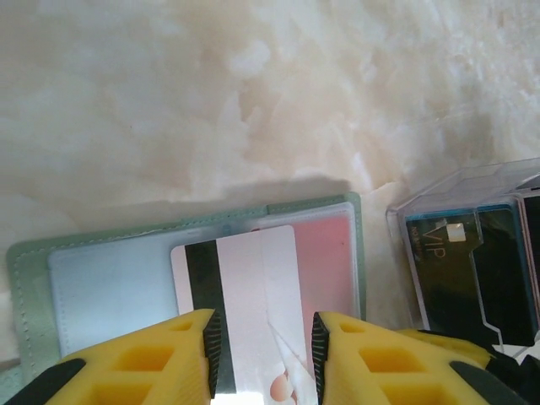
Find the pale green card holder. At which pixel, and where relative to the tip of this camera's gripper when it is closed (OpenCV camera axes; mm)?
[25, 278], offset (-83, -9, 20)

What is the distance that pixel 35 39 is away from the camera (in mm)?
115

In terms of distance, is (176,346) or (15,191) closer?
(176,346)

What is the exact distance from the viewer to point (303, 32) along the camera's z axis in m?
0.175

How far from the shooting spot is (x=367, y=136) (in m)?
0.200

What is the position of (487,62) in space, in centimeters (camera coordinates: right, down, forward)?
(18.6, -12.0, 27.4)

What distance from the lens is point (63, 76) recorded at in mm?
119

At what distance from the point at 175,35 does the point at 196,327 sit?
4.74 inches

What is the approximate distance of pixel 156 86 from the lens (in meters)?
0.136

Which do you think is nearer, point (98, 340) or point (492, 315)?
point (98, 340)

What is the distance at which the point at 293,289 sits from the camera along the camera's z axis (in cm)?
15.3

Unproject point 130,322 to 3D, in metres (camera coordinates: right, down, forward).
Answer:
(-0.053, 0.047, 0.131)

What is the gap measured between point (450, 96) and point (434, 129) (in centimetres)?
3.5

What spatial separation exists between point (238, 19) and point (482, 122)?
0.736 ft

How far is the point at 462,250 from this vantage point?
191mm

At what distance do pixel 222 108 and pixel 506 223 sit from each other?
161 millimetres

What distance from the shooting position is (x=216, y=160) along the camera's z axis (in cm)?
15.0

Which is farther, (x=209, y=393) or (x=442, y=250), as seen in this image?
(x=442, y=250)
